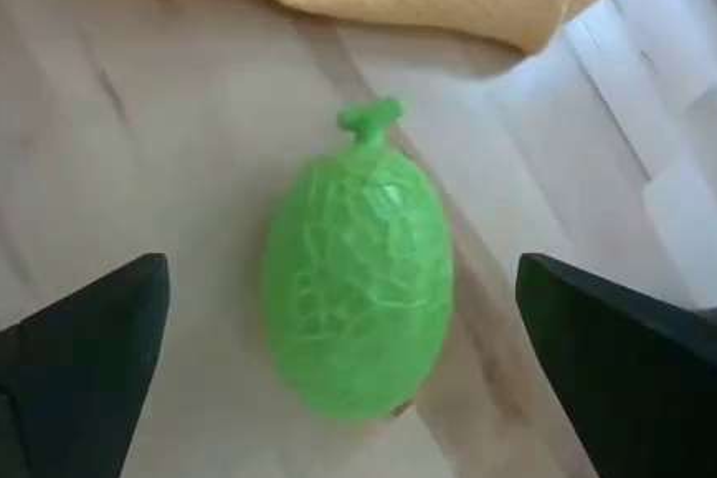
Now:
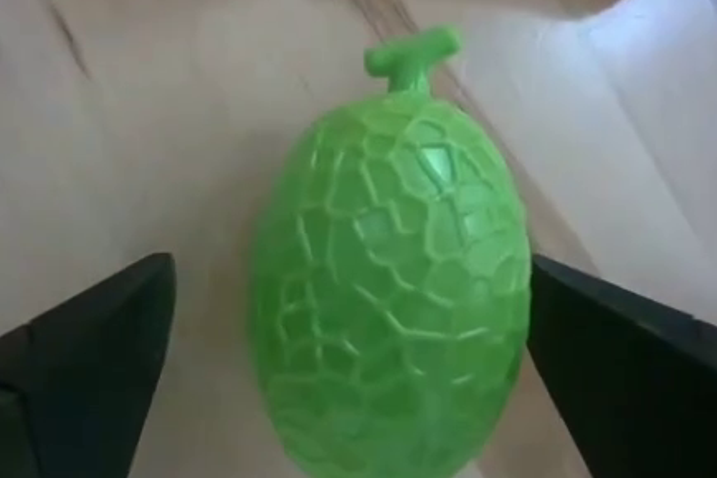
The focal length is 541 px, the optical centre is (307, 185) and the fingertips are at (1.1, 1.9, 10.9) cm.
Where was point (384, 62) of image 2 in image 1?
[352, 121]
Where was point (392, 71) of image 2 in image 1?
[358, 128]
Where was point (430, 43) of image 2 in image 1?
[385, 109]
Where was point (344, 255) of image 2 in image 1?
[337, 257]
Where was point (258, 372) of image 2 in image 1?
[273, 336]
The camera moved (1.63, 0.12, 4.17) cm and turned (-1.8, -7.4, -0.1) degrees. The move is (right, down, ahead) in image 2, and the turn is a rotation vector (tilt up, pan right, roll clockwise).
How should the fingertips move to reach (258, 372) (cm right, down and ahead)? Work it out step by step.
In image 1: (273, 336)
Lens distortion: small
Corrected for the turn = (273, 336) rotated by (1.8, 7.4, 0.1) degrees = (343, 318)
Shift in x = 343 - 258 = 85 px
Pixels from centre = 343 - 307 = 36 px
Depth = (focal length * move right - pixels from centre * move ahead) / shift = (541 * 1.63 - 36 * 4.17) / 85 = (881.83 - 150.12) / 85 = 731.71 / 85 = 8.6 cm
Right of the camera = (x - centre x) * depth / focal length = (258 - 307) * 8.6 / 541 = -0.8 cm
Down from the camera = (y - centre y) * depth / focal length = (372 - 185) * 8.6 / 541 = 3.0 cm
From the fingertips = (right, down, depth) - fingertips = (-0.8, 3.0, 8.6) - (1.1, 1.9, 10.9) = (-1.9, 1.1, -2.3) cm
Between the fingers? maybe
